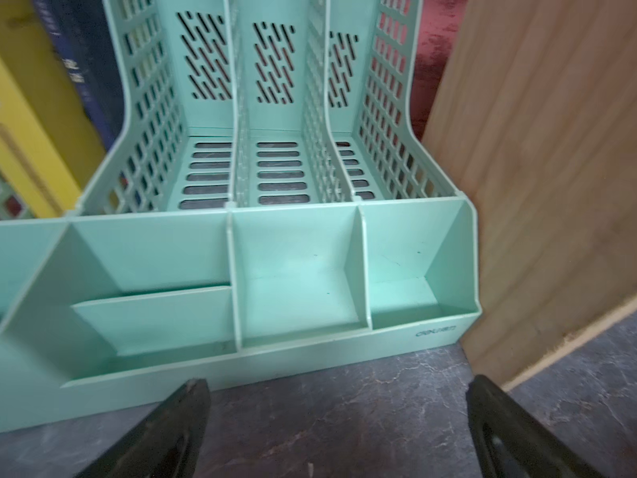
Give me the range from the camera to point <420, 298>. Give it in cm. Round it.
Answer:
23 cm
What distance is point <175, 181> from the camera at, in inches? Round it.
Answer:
12 in
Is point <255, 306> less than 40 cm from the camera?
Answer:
Yes
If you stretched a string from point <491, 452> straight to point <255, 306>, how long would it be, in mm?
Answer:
150 mm
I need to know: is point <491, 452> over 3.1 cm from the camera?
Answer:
Yes
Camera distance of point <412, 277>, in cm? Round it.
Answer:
24 cm
